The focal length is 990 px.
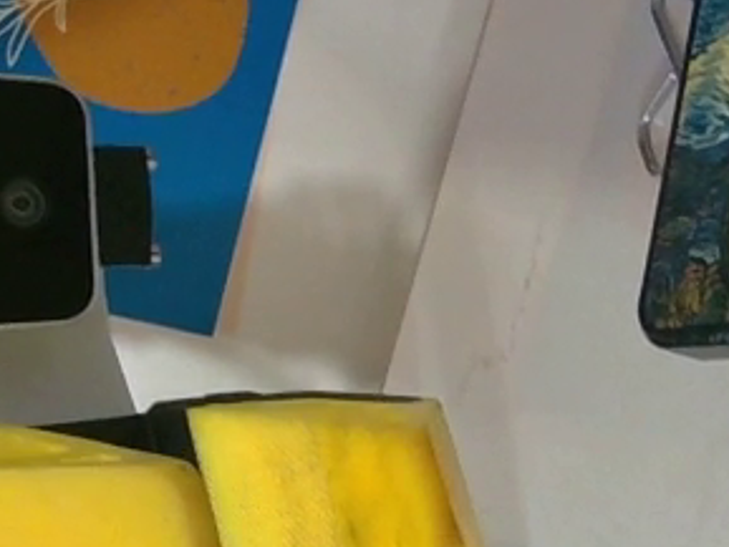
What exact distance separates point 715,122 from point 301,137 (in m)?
0.528

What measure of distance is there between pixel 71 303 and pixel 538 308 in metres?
0.372

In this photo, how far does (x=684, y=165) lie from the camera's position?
25.6 cm

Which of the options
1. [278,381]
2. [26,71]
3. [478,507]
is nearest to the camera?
[478,507]

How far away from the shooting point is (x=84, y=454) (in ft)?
0.349

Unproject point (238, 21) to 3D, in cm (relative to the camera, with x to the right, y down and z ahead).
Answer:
(-8.9, -17.9, 73.2)

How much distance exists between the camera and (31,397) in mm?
176

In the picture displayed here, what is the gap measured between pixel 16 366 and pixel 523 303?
0.395 m

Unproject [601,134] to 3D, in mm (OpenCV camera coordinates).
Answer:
(120, -69, 501)

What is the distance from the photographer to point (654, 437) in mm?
385

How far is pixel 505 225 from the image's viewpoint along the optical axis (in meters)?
0.594

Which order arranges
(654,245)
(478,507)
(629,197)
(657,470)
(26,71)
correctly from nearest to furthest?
(654,245)
(657,470)
(629,197)
(478,507)
(26,71)

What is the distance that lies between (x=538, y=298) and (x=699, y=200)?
0.281m

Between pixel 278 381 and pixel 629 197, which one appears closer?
pixel 629 197

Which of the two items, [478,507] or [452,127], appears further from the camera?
[452,127]

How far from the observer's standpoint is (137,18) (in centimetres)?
71.5

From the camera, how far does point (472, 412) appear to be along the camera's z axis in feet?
1.870

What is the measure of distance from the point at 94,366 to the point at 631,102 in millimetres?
362

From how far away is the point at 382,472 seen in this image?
0.110 metres

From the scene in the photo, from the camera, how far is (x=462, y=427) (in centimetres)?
57.7

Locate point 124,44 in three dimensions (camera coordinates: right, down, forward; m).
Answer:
(-0.166, -0.158, 0.716)
